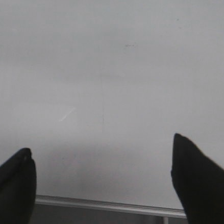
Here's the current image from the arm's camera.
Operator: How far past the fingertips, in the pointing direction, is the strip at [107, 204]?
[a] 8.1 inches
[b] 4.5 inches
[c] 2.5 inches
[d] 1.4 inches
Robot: a
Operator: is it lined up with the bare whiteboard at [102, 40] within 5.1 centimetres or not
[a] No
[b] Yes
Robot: b
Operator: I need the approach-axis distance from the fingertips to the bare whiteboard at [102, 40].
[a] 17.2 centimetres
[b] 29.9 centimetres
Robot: a
